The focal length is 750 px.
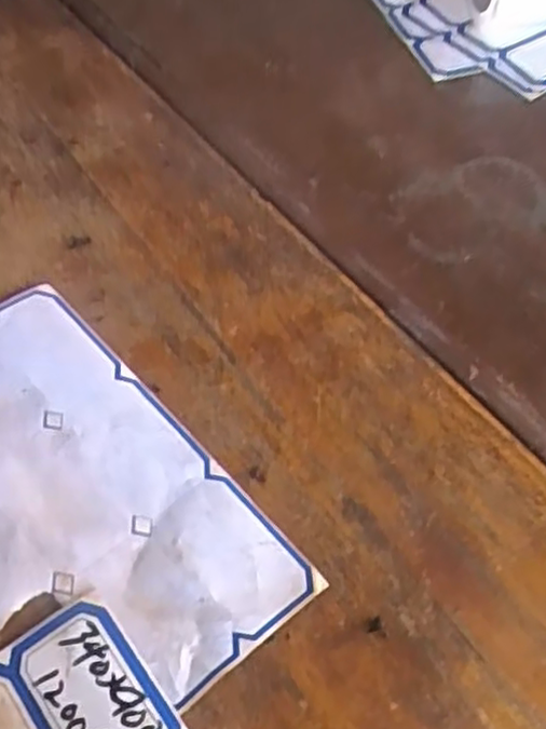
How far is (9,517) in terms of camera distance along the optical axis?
30.8 cm

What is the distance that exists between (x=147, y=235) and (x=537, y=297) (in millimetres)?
201

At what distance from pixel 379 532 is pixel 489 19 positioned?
0.354m

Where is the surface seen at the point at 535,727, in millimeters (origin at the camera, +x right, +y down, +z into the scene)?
(96, 133, 257)

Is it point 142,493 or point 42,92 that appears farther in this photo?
point 42,92

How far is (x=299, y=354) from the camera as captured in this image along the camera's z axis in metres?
0.353

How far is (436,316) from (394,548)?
0.122 meters

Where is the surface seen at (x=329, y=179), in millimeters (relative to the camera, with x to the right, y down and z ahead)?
(31, -100, 417)

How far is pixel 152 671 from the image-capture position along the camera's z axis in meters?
0.272

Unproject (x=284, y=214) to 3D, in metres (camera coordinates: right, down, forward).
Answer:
(0.007, -0.080, 0.411)

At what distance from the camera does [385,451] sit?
0.323 metres

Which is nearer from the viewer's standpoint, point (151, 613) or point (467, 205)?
point (151, 613)

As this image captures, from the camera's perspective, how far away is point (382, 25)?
0.512 metres

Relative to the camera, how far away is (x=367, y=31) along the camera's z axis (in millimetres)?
507

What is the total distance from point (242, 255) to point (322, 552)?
16.2cm

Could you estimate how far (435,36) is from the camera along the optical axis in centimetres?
50.2

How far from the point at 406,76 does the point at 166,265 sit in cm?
21.3

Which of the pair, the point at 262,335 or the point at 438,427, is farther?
the point at 262,335

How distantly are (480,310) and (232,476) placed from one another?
0.148m

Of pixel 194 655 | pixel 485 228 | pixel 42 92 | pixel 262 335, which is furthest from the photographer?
pixel 42 92

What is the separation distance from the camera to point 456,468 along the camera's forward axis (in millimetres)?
316

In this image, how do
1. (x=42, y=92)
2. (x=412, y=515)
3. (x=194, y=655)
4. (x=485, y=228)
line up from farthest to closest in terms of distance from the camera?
(x=42, y=92) → (x=485, y=228) → (x=412, y=515) → (x=194, y=655)

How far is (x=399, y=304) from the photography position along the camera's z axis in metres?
0.371
